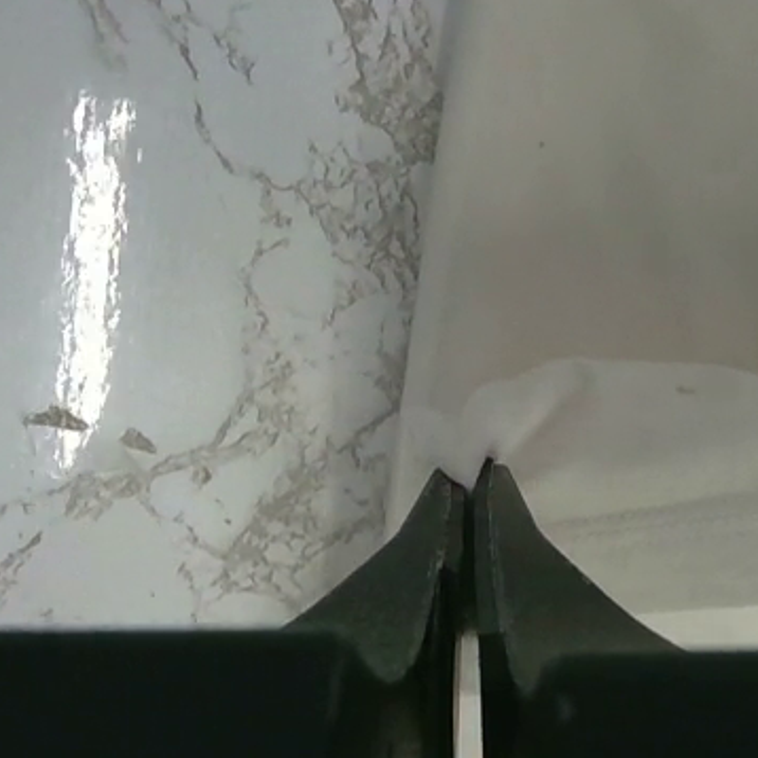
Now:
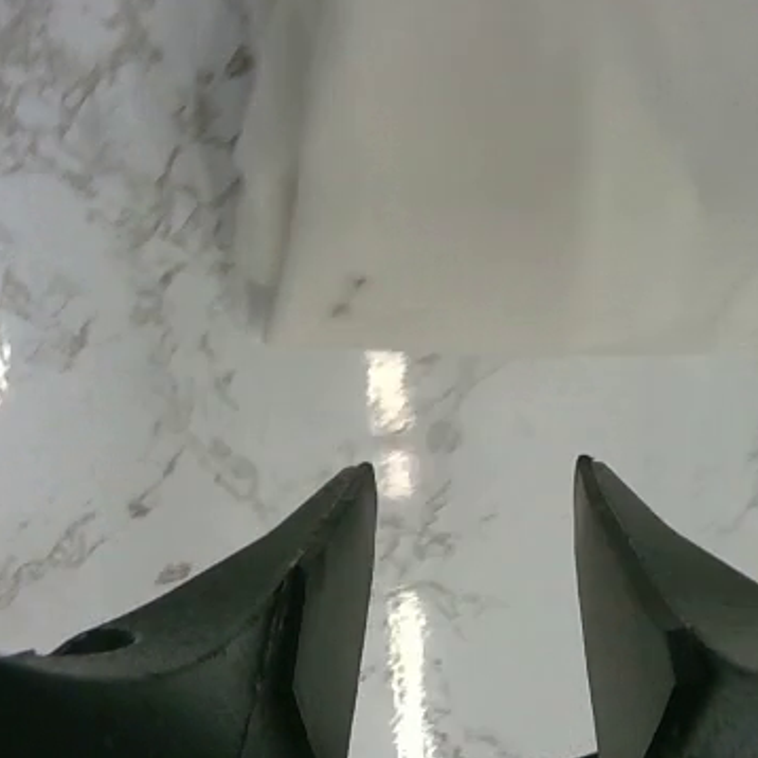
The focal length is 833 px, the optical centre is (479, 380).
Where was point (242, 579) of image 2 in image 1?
on the gripper
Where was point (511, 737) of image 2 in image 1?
out of view
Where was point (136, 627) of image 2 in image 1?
on the gripper
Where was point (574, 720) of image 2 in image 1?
out of view
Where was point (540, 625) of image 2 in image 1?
out of view
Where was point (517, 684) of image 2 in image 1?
out of view
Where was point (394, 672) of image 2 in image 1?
out of view
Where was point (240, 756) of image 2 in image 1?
on the gripper
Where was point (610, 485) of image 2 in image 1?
on the gripper
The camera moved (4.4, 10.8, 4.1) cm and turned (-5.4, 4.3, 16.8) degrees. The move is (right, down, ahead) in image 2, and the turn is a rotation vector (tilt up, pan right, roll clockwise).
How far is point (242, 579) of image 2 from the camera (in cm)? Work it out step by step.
Same point in image 1: it moves with the camera, so can't triangulate
Depth by eye ≈ 9.3 cm
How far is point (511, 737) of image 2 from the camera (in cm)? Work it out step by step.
Same point in image 1: out of view, so can't triangulate
Depth by eye ≈ 33.8 cm
